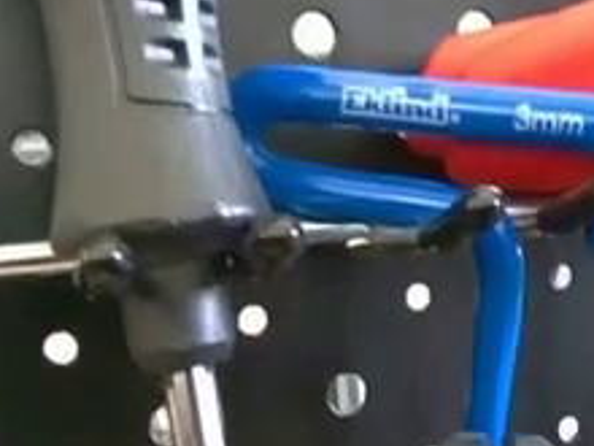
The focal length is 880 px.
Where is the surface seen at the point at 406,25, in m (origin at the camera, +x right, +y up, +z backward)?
(0.016, 0.027, -0.125)

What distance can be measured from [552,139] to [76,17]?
0.053m

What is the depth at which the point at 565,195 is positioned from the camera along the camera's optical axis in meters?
0.104

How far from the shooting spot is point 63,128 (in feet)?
0.303

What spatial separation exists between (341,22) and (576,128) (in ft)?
0.126

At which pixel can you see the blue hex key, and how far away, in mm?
(562, 139), 99 mm

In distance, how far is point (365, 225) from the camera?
4.23 inches

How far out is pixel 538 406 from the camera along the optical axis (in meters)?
0.133

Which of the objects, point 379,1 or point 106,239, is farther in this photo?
point 379,1

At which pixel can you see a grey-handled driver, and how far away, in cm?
(139, 55), 9.1 cm

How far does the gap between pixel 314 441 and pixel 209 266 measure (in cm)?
4.1

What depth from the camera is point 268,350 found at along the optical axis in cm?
12.0

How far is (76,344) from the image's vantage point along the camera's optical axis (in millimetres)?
111

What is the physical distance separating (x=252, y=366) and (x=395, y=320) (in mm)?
22

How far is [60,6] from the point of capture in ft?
0.306

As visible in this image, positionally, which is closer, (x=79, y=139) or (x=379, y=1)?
(x=79, y=139)

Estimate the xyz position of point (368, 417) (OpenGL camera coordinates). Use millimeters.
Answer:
(10, -28, -124)

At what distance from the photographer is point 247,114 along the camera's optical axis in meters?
0.106
